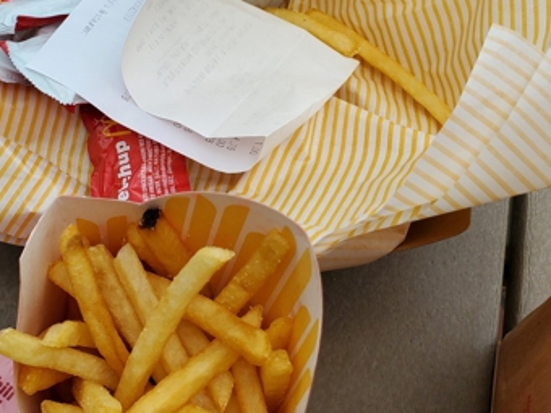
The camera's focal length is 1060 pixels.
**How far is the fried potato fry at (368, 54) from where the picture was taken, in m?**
About 0.467 m.

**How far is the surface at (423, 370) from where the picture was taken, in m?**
About 0.438 m.

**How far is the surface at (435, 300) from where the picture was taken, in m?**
About 0.451 m.

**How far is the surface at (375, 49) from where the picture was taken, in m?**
About 0.469 m.

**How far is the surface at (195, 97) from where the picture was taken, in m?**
About 0.454 m.

